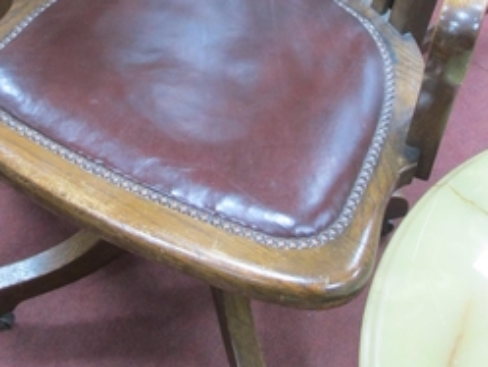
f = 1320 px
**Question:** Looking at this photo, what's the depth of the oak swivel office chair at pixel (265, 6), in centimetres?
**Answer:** 142.5

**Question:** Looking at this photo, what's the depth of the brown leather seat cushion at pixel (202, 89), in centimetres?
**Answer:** 130.9

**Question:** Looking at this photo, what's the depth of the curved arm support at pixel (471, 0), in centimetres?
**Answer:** 116.6

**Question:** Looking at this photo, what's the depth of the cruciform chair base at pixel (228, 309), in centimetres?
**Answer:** 144.8

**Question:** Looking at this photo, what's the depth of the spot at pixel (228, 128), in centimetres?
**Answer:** 127.2

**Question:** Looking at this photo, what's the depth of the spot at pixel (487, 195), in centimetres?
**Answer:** 122.5

